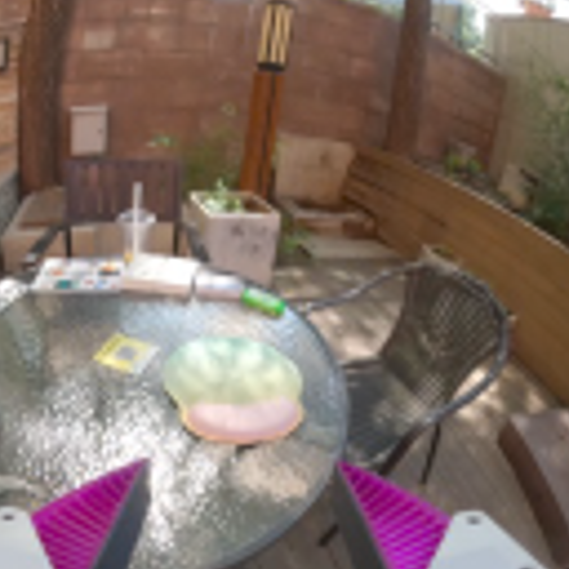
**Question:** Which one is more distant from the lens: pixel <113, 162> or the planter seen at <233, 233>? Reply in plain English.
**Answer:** The planter seen at <233, 233> is the more distant one.

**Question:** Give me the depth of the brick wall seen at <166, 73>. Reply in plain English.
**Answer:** The brick wall seen at <166, 73> sits about 3.10 meters away.

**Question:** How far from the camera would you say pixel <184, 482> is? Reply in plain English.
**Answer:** It's 0.42 meters away.

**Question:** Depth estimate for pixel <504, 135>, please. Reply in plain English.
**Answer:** About 4.76 meters.

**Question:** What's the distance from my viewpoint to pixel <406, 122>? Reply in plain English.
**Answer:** Estimated at 3.42 meters.

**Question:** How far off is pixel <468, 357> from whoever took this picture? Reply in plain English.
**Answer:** Approximately 1.08 meters.

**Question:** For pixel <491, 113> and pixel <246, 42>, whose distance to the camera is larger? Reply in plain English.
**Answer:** That would be pixel <491, 113>.

